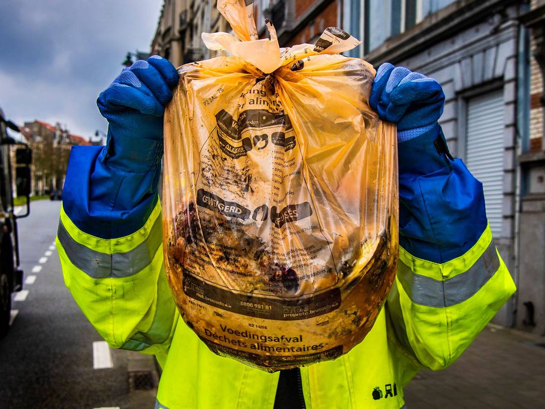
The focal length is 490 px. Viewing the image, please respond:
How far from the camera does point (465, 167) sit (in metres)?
1.45

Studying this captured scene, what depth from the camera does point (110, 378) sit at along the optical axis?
4515 millimetres

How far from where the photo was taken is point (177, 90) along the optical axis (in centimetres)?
134

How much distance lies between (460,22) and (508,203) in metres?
2.70

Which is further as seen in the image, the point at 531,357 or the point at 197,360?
the point at 531,357

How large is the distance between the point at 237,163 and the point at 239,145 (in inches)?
2.0

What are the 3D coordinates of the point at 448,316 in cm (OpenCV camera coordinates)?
(49, 31, 138)

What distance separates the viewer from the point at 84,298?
1.40m

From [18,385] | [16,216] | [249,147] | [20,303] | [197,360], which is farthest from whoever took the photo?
[20,303]

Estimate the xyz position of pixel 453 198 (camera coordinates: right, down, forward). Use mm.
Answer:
(490, -17, 1340)

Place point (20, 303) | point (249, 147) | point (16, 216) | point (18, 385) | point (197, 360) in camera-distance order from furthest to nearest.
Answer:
point (20, 303), point (16, 216), point (18, 385), point (197, 360), point (249, 147)

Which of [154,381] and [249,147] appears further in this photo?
[154,381]

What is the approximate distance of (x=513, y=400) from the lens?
4179mm

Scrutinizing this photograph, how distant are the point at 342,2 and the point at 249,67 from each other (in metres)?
10.3

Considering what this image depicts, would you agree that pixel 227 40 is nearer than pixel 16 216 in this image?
Yes

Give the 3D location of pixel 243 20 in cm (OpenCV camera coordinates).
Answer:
(-8, -48, 129)

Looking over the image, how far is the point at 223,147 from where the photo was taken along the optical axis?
49.0 inches

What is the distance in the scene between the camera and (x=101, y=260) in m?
1.38

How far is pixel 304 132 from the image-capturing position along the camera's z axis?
125 cm

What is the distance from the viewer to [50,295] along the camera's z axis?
27.4ft

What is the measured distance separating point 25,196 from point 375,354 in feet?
18.6

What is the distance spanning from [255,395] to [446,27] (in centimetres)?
731

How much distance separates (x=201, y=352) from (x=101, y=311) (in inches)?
12.1
